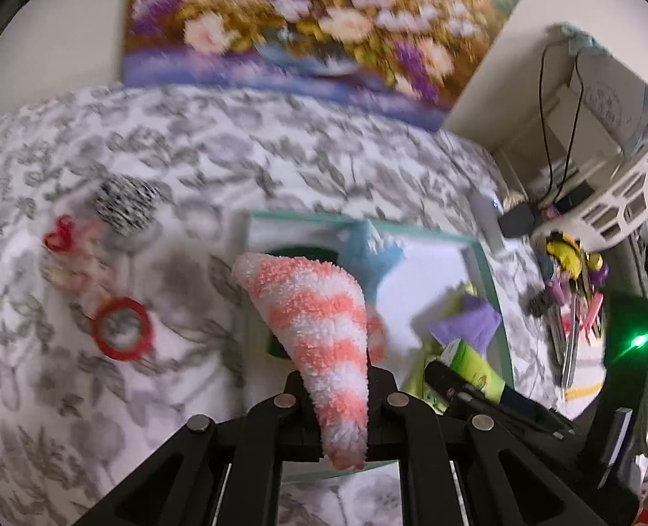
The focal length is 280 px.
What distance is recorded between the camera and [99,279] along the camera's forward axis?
18.2 cm

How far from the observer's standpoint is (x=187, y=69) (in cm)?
31.6

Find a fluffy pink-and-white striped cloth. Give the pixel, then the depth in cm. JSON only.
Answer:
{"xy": [312, 323], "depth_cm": 9.2}

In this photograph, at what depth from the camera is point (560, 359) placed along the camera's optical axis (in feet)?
1.04

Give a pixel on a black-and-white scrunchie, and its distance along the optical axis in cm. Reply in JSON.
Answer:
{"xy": [125, 201], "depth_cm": 19.8}

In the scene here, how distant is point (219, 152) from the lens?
0.29m

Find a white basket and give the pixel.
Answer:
(626, 192)

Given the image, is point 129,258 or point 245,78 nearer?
point 129,258

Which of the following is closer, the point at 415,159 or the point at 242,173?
the point at 242,173

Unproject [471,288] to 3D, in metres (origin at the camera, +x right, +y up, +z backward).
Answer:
(0.182, -0.031, -0.308)

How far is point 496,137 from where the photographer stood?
53.6 centimetres

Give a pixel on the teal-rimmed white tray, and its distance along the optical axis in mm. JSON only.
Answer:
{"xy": [427, 268], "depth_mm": 310}

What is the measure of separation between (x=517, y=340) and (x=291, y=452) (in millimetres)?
386

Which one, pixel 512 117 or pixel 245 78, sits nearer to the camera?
pixel 245 78

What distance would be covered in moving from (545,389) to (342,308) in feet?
1.42

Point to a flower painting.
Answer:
(301, 29)

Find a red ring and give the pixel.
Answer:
(120, 329)

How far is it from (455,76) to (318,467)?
573mm

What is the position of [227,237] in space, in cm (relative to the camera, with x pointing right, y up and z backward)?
(-9.3, 2.5, -25.5)

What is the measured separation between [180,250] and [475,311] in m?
0.30

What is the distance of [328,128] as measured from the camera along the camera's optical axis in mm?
371

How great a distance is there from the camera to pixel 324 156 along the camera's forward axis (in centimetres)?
34.0

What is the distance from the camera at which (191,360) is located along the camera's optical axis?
0.20m
